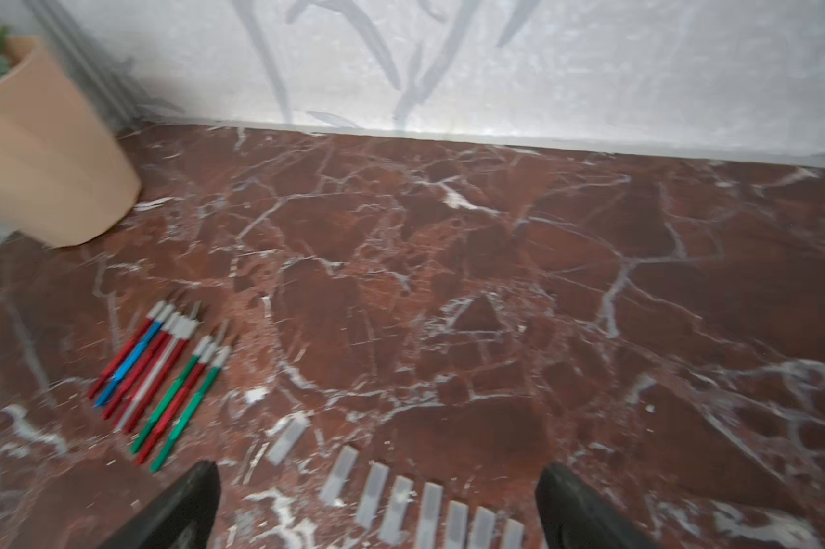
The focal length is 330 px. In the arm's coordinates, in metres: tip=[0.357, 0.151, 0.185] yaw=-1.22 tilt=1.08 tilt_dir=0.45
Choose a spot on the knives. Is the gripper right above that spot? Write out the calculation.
Knives: at (159, 379)
Going straight down, the gripper lands at: (420, 508)
Gap right in the image ≈ -0.255 m
Gap up in the image ≈ 0.104 m
Image right, in the arm's axes = (cos(yaw), sin(yaw)) = (cos(-1.22), sin(-1.22)) = (0.344, -0.939)
Image up, in the arm's axes = (-sin(yaw), cos(yaw)) = (0.939, 0.344)
Move = gap right × image right + gap up × image up = -0.255 × (0.344, -0.939) + 0.104 × (0.939, 0.344) = (0.010, 0.275) m
Target = tip + move = (0.357, 0.151) + (0.010, 0.275) = (0.367, 0.426) m
Distance to move = √(0.010² + 0.275²) = 0.275 m
Lined up (within 0.02 m)? 0.275 ≥ 0.02, so no
